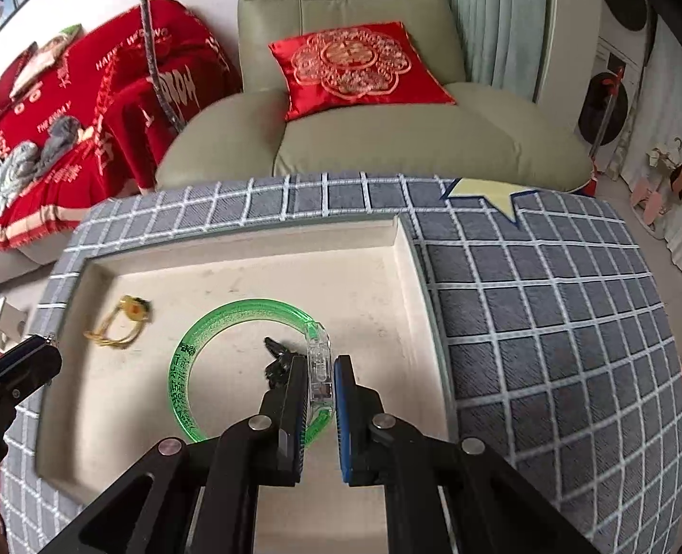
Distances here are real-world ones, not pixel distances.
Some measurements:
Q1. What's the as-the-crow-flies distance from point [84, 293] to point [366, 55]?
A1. 77.0 cm

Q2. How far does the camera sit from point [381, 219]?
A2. 20.7 cm

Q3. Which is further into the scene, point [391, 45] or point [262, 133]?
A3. Point [391, 45]

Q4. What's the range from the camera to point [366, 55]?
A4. 59.2 cm

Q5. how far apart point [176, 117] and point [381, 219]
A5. 68.5 cm

